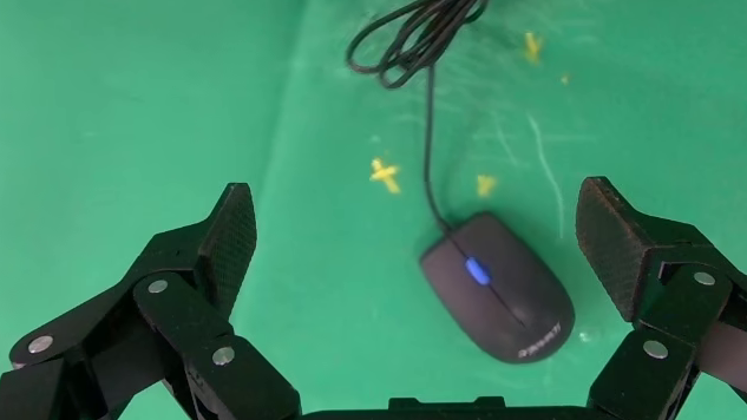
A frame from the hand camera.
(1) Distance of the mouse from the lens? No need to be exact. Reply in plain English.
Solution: Approximately 12 in.
